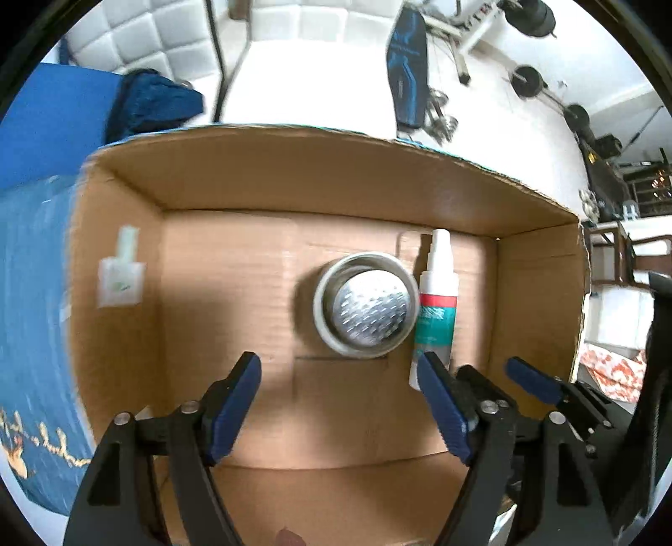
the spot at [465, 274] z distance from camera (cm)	21.9
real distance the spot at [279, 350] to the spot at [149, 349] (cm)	11.1
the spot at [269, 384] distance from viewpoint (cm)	20.2
